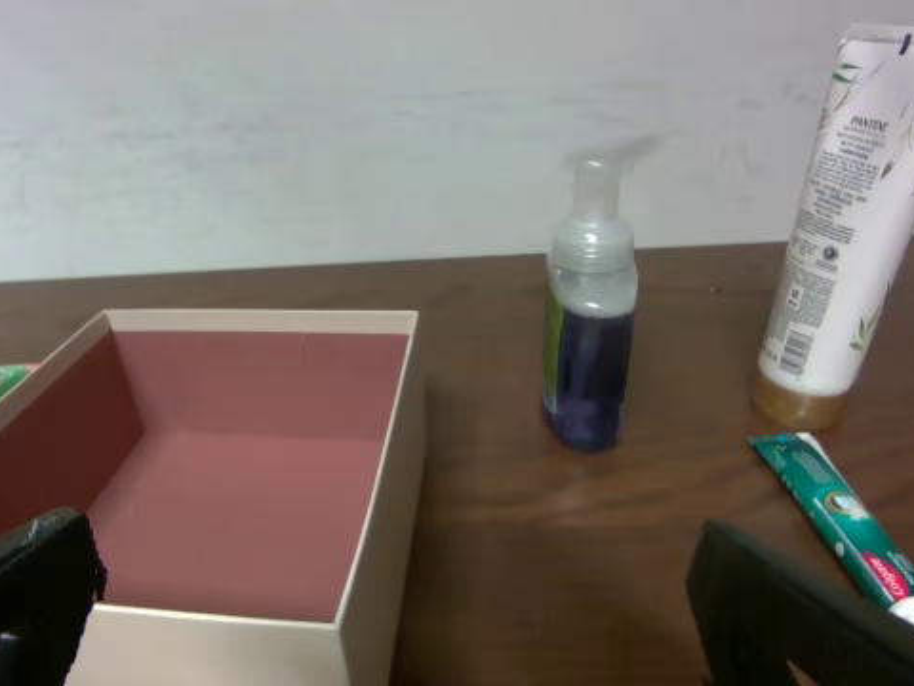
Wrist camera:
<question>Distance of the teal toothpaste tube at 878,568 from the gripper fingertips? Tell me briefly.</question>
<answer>roughly 269 millimeters</answer>
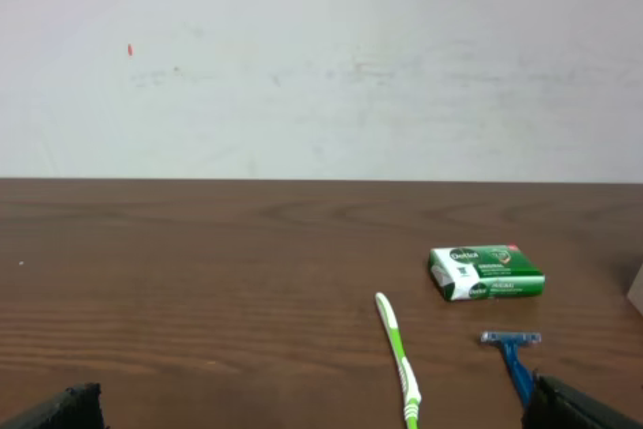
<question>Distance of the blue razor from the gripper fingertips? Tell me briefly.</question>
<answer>roughly 293 millimeters</answer>
